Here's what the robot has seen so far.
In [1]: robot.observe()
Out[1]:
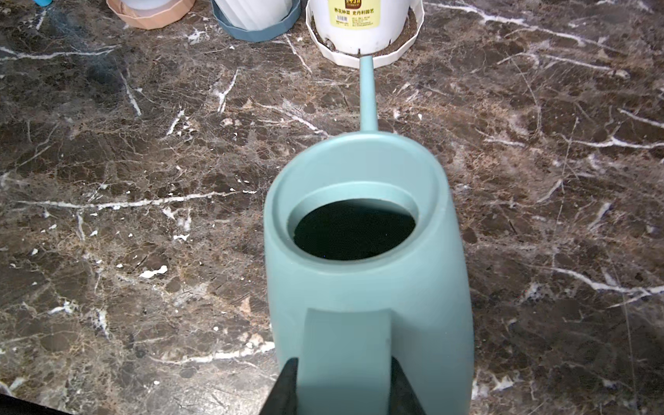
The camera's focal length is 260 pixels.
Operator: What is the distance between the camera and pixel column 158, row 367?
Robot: 26.3 cm
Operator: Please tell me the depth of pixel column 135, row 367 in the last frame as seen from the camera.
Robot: 26.4 cm
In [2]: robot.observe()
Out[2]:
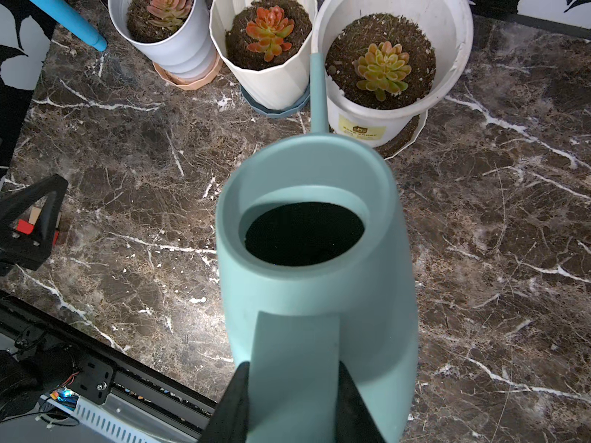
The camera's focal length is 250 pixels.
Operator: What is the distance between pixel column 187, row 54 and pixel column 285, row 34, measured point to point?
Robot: 14.8 cm
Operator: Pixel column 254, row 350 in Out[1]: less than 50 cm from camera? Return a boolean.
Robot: true
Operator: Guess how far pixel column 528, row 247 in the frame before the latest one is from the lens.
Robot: 27.9 cm
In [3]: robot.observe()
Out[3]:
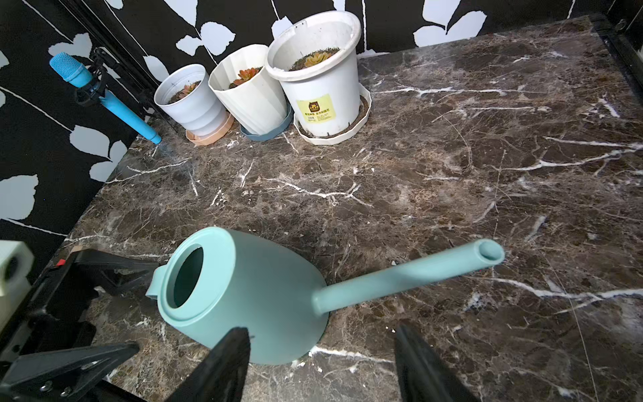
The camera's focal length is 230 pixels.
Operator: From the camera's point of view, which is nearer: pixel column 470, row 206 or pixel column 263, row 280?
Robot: pixel column 263, row 280
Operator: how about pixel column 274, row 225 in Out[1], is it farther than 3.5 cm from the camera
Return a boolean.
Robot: true
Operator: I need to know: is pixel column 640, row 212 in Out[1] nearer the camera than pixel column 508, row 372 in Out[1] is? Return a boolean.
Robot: false
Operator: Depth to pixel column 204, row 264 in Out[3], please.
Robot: 19.2 cm
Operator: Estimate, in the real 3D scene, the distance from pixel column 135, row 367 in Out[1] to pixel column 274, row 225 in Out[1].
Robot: 29.3 cm
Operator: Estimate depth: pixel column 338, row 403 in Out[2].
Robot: 6.9 cm
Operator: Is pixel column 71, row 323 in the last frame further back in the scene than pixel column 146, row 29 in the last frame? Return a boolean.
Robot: false
